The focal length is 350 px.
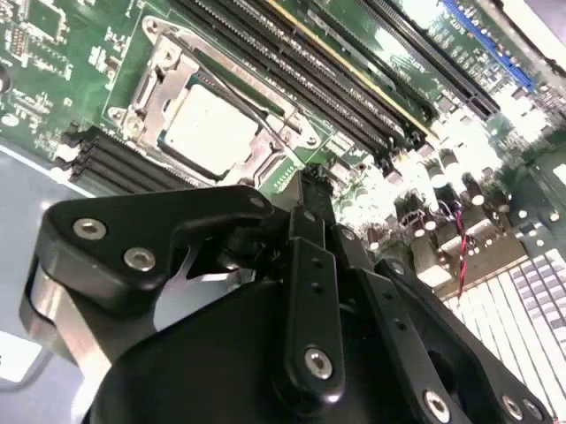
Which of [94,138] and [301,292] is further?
[94,138]

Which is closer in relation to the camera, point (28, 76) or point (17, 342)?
point (17, 342)

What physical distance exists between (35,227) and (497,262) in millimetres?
259

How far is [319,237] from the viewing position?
4.37 inches

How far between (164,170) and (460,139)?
0.167 m

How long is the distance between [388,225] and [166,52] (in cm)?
15.9

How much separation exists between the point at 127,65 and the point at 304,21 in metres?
0.092

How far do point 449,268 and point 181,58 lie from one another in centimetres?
18.5

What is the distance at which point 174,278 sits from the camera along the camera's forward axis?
93mm

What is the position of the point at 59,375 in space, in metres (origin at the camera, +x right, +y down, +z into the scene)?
(-0.106, 0.079, 0.165)

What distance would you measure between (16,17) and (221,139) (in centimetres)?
11.2

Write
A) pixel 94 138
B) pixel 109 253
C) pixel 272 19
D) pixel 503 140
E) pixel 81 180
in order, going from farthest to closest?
1. pixel 81 180
2. pixel 94 138
3. pixel 503 140
4. pixel 272 19
5. pixel 109 253

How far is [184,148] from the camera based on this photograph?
0.194 meters

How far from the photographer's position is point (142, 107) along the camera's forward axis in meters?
0.183

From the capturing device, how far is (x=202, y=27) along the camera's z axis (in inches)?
6.19

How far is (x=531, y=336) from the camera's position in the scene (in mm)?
158

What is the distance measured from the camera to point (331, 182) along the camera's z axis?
0.653ft

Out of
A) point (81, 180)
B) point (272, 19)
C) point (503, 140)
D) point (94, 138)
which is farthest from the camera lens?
point (81, 180)

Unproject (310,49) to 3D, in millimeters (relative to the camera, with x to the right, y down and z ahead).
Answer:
(13, -72, 157)

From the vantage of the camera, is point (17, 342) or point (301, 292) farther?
point (17, 342)

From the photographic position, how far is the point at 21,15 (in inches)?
6.54

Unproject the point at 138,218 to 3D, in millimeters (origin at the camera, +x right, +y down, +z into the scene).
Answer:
(-33, 2, 81)

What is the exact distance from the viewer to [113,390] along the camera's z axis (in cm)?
5.2
